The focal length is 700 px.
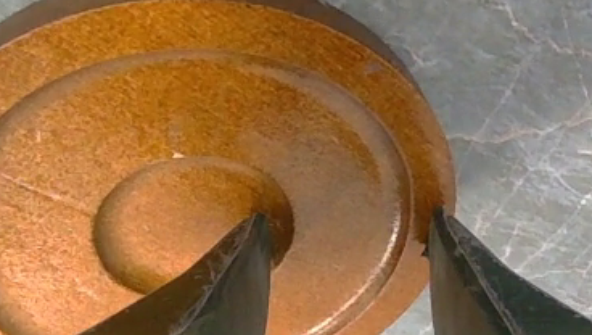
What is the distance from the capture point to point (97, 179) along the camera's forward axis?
13.6 centimetres

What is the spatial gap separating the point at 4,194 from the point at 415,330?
0.11 metres

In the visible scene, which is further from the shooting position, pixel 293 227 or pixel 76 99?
pixel 293 227

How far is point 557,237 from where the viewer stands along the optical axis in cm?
17.7

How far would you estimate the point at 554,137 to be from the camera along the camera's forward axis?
0.507 feet

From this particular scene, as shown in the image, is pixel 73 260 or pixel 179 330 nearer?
pixel 179 330

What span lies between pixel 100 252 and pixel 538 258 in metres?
0.11

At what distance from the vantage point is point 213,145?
0.14 meters

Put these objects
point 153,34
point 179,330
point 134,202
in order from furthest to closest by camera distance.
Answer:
point 134,202 → point 153,34 → point 179,330

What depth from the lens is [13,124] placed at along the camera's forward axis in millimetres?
127

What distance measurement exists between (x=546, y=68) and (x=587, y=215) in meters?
0.05

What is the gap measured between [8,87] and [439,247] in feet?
0.26

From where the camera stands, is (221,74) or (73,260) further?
(73,260)

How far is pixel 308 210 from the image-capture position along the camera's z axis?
148mm

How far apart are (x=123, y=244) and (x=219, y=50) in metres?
0.05

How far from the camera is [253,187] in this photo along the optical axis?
14.2cm

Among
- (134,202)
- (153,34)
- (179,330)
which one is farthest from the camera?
(134,202)

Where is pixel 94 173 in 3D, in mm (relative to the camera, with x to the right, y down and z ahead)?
(-38, 1, 135)

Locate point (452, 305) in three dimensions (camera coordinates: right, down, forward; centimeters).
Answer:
(2.5, 2.1, 10.7)

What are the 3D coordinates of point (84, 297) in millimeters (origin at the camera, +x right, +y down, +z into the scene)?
(-45, 28, 154)

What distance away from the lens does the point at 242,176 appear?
0.14 m

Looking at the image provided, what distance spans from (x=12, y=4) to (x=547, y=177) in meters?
0.12

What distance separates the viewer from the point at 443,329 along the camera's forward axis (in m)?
0.12
